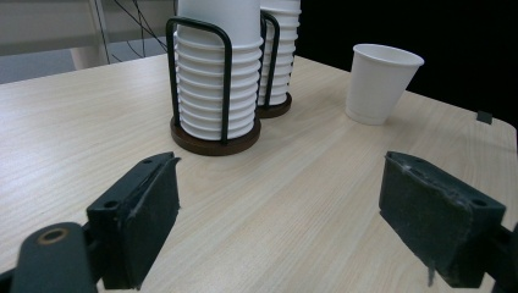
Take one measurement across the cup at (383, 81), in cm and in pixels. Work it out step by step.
Real span: about 11.3 cm
Endpoints: (378, 123), (389, 47)
Span in pixels = sqrt((389 - 378)^2 + (123 - 47)^2) = 77 px
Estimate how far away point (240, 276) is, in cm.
17.9
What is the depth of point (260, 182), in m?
0.257
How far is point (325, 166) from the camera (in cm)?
28.8
